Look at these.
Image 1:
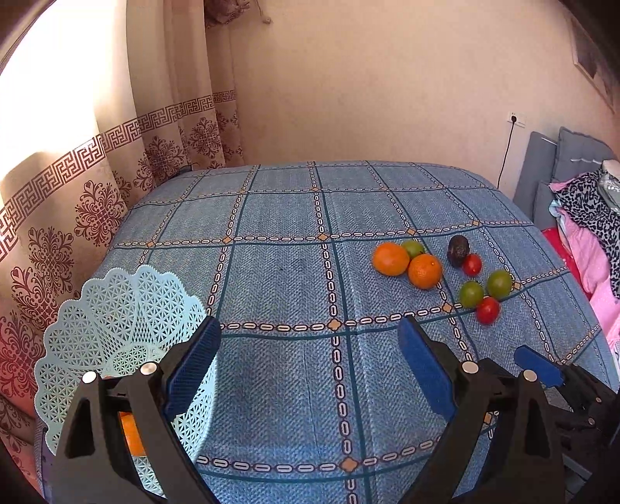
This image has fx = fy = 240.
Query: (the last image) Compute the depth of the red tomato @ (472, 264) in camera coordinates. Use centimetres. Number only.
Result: 24.2
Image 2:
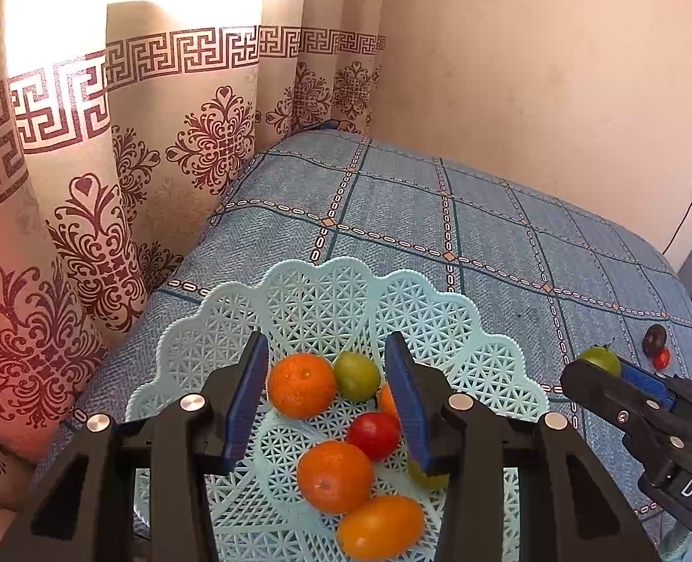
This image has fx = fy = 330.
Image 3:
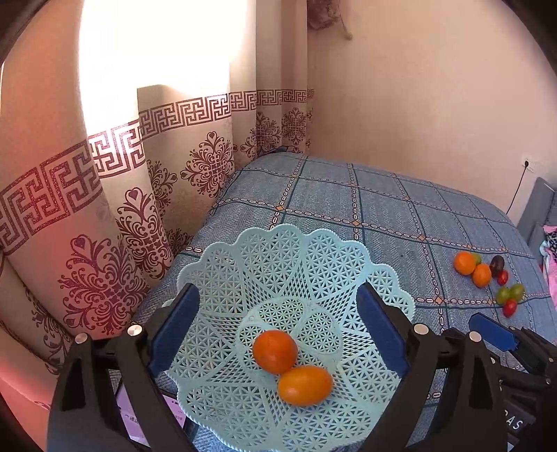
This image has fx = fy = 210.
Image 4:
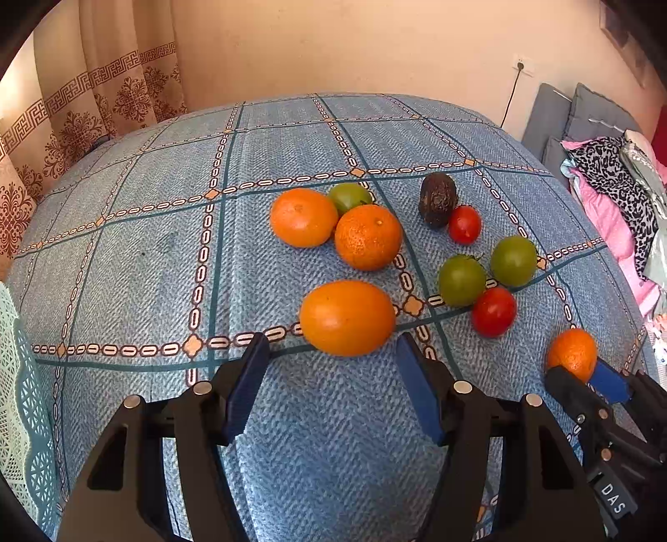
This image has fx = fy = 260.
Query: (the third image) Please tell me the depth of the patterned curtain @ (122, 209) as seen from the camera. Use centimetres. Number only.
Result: 19.3
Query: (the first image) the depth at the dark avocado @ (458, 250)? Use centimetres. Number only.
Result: 24.7
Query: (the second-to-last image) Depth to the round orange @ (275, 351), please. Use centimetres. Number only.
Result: 14.8
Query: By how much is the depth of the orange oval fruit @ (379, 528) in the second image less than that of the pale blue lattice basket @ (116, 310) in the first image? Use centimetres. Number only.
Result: 7.0
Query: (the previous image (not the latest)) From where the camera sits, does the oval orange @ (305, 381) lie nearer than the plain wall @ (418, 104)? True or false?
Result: True.
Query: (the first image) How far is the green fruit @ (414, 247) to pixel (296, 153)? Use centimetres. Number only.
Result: 98.1
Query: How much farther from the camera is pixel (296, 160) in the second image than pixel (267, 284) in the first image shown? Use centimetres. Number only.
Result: 15.0
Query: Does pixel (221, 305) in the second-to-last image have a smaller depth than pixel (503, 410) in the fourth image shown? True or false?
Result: False.
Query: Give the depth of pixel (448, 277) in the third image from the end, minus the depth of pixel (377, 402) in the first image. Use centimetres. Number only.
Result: 14.3
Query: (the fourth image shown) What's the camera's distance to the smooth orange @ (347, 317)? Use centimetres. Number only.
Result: 10.7
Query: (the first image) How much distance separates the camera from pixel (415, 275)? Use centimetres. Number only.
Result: 23.5
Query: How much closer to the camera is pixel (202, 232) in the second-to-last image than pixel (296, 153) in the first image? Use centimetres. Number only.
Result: 79.5
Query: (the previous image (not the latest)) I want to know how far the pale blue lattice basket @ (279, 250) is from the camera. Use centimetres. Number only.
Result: 23.7
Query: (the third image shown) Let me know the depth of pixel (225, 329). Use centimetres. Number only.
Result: 18.9
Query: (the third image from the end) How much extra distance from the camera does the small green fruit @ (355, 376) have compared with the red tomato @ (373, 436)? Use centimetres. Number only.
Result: 2.9
